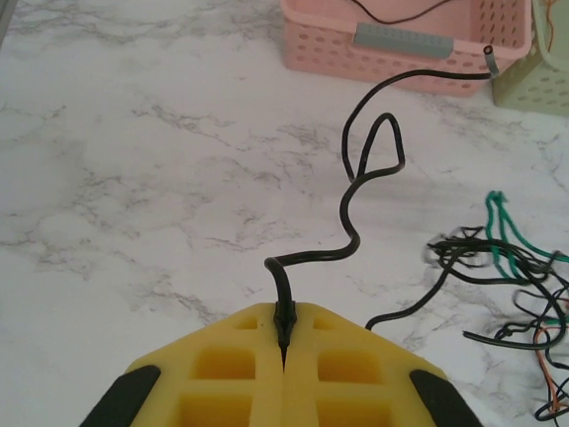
For pixel x=496, y=333 versus pixel x=564, y=118, the deeper object is pixel x=564, y=118.
Seen from the camera, pixel x=385, y=190 lies at a depth of 358 millimetres.
Of pixel x=98, y=51 and pixel x=545, y=390, the one farther from the camera is pixel x=98, y=51.
